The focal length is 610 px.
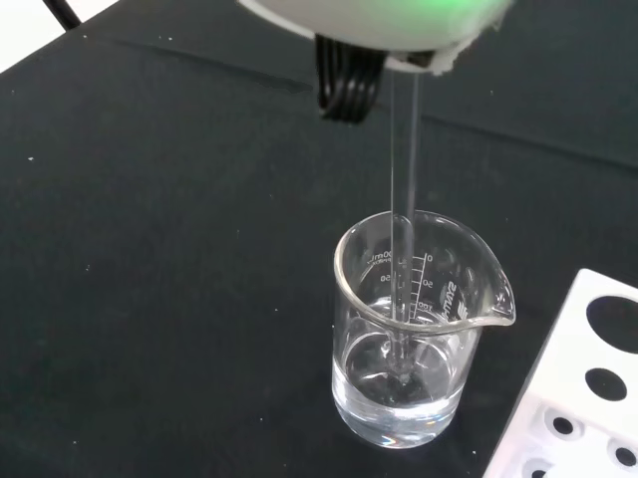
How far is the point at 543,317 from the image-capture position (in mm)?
359

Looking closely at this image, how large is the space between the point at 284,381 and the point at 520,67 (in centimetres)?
39.3

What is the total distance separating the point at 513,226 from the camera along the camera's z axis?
413mm

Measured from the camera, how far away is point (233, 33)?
1.963 feet

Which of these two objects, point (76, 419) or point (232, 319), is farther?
point (232, 319)

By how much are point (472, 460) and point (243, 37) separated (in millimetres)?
449

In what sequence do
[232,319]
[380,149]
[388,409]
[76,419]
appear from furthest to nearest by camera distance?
1. [380,149]
2. [232,319]
3. [76,419]
4. [388,409]

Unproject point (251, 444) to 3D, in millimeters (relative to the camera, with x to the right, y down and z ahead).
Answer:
(-34, 100, 299)

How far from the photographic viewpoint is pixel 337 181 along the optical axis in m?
0.44

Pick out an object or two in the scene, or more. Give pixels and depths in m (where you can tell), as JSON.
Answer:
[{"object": "small cup", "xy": [419, 340], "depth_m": 0.246}, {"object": "glass rod", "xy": [404, 240]}]

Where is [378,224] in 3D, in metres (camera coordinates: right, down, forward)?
(0.025, -0.007, 0.273)

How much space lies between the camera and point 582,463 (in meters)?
0.29

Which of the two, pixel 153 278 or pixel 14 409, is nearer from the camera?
pixel 14 409

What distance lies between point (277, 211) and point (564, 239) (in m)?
0.19

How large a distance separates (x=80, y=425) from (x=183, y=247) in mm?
128

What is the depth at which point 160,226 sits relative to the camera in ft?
1.33

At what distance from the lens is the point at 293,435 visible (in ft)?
0.99

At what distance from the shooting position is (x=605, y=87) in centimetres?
54.2
